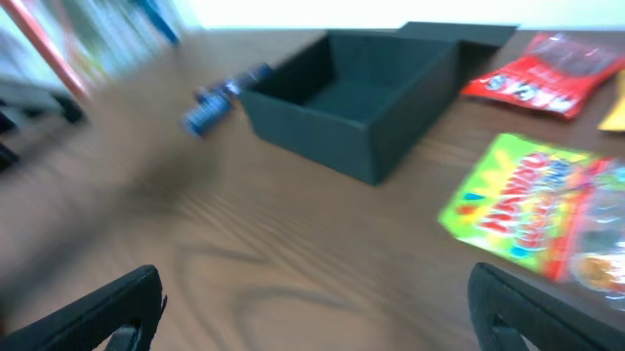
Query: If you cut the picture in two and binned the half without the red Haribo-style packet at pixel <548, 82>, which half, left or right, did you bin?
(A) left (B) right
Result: (A) left
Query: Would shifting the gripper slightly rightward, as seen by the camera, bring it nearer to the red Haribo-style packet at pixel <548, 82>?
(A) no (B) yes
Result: (B) yes
